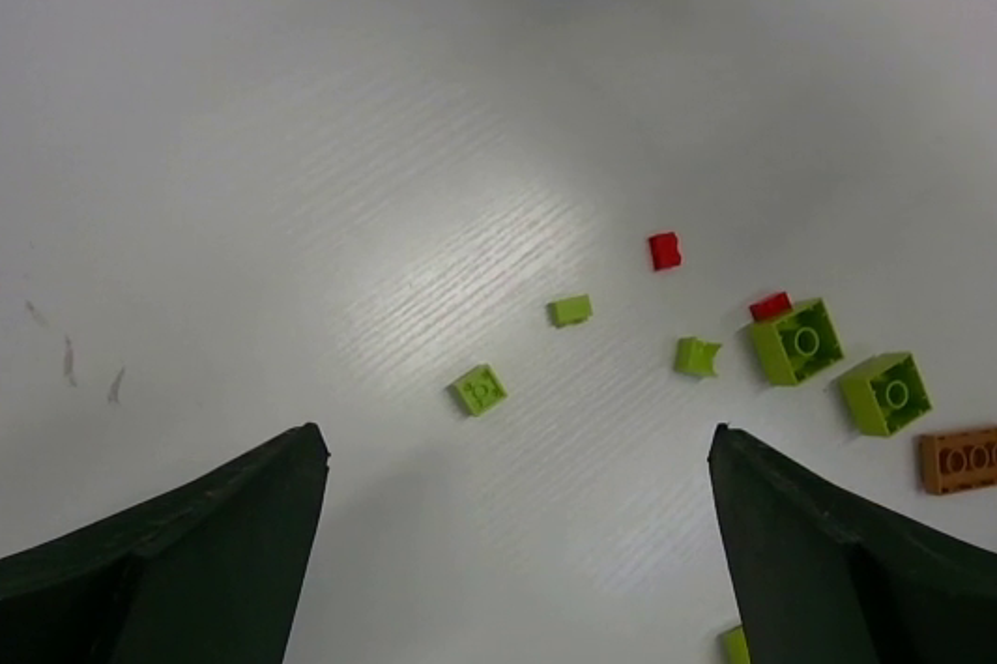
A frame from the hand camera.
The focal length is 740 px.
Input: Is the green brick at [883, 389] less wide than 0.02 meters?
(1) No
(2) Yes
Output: (1) No
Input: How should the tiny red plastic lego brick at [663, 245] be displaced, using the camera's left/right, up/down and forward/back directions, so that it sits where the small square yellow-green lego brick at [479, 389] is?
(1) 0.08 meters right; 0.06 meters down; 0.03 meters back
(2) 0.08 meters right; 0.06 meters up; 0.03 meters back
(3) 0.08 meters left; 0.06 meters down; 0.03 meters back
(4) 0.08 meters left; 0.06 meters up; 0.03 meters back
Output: (3) 0.08 meters left; 0.06 meters down; 0.03 meters back
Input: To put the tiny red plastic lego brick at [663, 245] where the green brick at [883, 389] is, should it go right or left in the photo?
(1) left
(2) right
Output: (2) right
